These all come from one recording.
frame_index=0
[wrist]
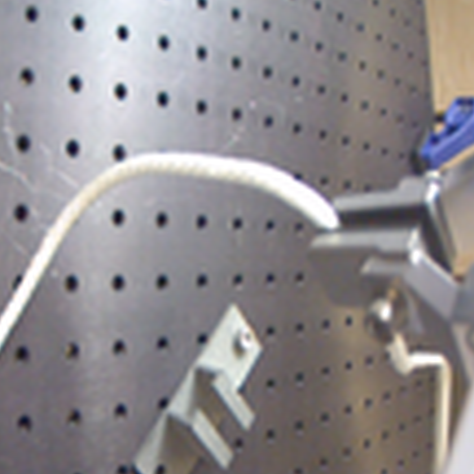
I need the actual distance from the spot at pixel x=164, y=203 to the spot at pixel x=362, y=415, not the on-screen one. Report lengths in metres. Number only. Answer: 0.202
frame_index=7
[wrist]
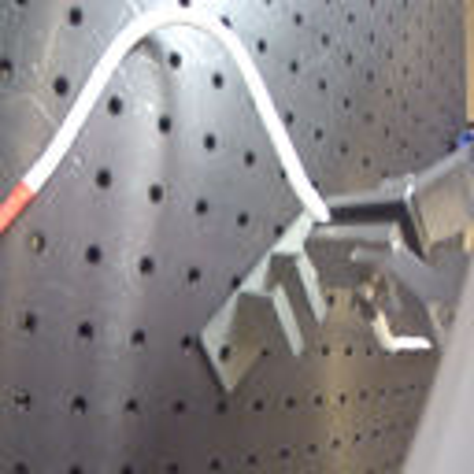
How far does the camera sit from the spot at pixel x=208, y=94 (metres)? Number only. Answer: 0.190
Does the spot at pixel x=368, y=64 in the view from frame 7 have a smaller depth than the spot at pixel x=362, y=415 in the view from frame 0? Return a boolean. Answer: true
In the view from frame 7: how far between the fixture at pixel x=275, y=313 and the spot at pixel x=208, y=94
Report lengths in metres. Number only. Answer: 0.087
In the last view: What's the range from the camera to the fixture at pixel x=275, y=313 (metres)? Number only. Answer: 0.182
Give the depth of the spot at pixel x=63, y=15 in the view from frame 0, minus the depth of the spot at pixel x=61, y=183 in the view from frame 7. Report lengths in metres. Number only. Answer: 0.064
